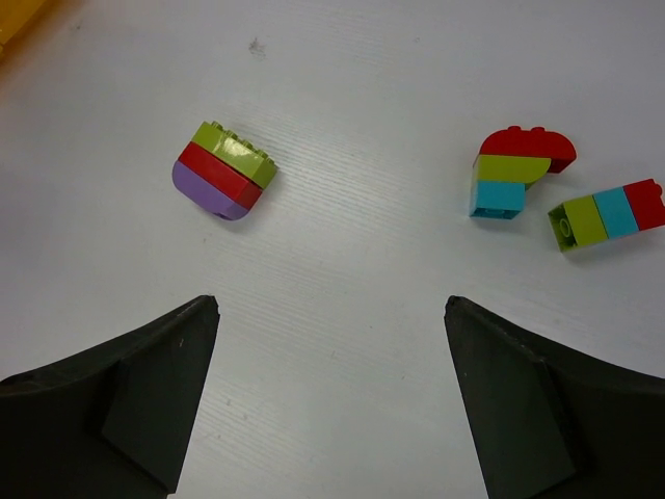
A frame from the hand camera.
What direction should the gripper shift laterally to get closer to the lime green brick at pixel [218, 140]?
left
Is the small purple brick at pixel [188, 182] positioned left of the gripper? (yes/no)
yes
